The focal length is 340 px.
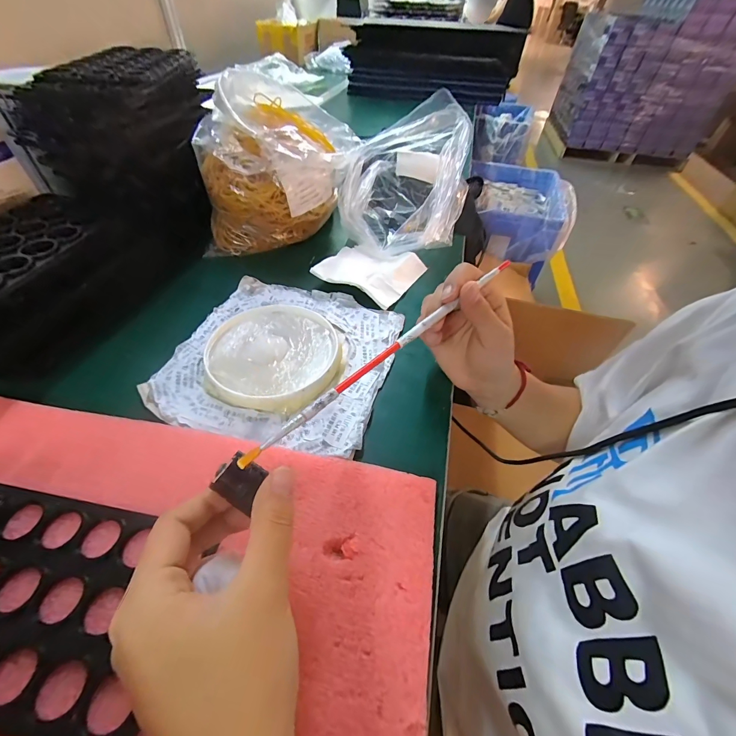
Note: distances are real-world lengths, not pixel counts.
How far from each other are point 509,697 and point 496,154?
8.047 feet

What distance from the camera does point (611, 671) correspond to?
0.616ft

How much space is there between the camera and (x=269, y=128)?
37.4cm

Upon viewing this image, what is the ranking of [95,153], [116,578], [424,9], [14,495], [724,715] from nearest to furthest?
[724,715], [116,578], [14,495], [95,153], [424,9]

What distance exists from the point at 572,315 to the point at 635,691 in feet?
2.406

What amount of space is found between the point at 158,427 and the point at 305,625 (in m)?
0.178

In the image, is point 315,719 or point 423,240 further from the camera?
point 423,240

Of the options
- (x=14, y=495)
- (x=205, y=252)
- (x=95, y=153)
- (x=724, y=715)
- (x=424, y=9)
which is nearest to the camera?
(x=724, y=715)

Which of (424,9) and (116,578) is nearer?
(116,578)

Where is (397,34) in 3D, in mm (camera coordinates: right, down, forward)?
(83, -950, 970)

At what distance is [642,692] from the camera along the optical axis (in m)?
0.174

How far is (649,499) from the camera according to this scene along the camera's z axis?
203 millimetres

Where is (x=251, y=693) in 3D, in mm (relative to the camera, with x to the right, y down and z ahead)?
(-43, 120, 125)

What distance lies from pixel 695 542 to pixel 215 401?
329 mm

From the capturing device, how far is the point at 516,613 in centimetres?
26.1

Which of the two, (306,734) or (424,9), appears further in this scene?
(424,9)

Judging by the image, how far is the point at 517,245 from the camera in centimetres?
125.9

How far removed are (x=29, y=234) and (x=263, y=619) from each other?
384 mm

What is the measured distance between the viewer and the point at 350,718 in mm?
164

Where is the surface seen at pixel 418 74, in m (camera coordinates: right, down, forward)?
(0.152, -0.881, 1.021)

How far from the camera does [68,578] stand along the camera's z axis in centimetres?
19.7

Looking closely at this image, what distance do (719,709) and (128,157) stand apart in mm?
593

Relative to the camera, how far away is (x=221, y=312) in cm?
36.8
